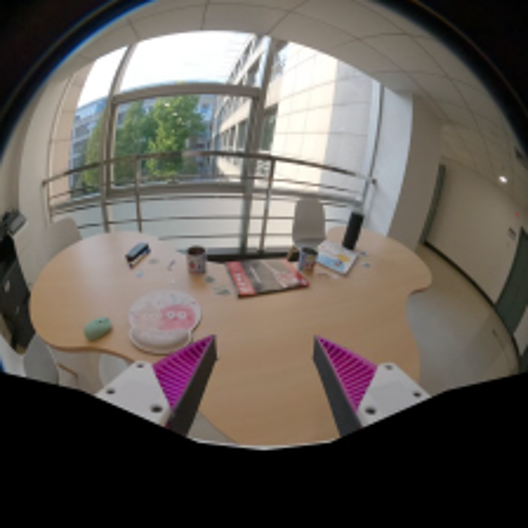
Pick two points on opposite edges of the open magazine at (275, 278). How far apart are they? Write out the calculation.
Physical span ~ 28.2 cm
Edges: (232, 278), (305, 278)
Span in pixels = 305 - 232 = 73 px
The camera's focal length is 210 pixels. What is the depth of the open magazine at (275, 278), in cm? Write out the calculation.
Depth = focal length * physical span / span in pixels = 210 * 28.2 / 73 = 81.1 cm
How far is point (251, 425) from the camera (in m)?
0.319
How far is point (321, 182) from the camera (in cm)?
220.5
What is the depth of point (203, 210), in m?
1.981
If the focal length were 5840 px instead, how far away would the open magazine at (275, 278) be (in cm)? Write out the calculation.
Depth = focal length * physical span / span in pixels = 5840 * 28.2 / 73 = 2256.0 cm
